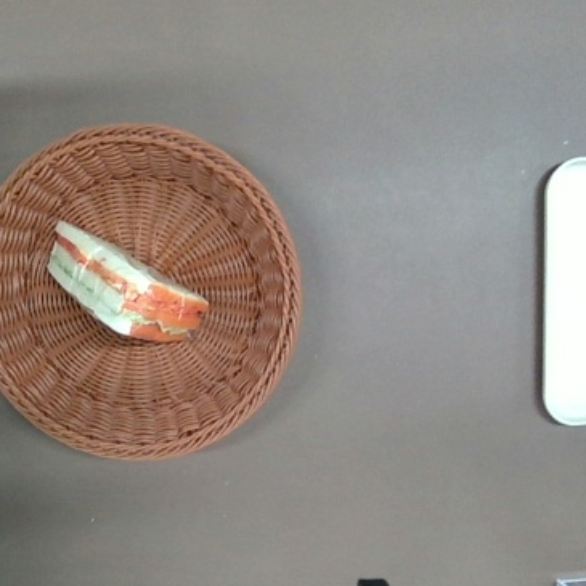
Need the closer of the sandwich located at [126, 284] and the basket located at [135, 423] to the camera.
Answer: The sandwich.
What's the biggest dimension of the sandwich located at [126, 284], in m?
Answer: ~0.141 m.
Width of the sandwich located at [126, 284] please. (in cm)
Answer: ~5.6 cm.
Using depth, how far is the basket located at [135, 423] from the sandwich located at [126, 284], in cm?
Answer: ~16.0 cm.
